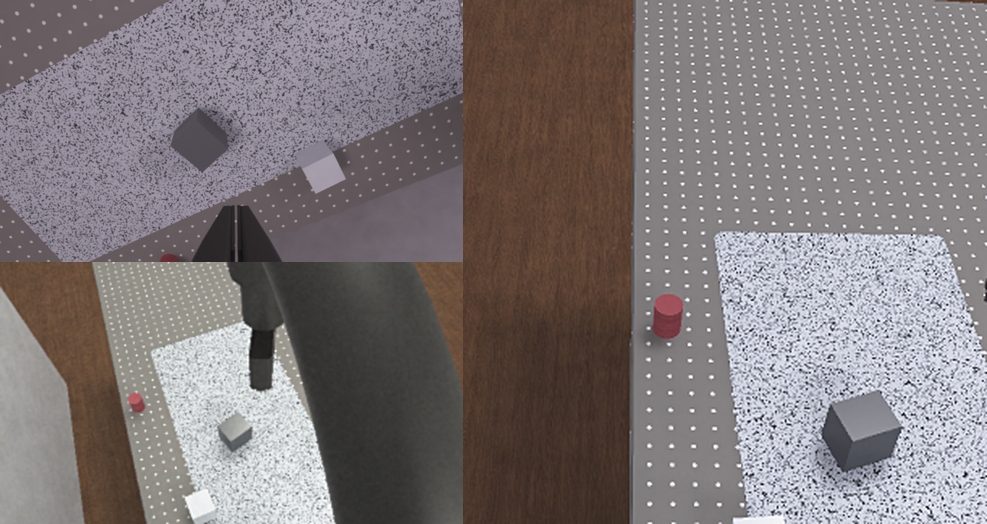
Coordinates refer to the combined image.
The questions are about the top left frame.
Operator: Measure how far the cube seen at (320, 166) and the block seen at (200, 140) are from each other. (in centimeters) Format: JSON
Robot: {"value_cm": 15.0}
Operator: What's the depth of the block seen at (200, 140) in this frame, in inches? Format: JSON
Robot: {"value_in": 14.4}
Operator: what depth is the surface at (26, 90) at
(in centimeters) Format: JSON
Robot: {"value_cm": 38.4}
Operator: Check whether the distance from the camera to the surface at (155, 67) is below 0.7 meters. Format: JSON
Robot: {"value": true}
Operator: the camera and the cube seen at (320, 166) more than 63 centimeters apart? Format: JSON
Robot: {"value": false}
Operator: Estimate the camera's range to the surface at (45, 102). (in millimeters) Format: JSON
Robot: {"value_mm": 390}
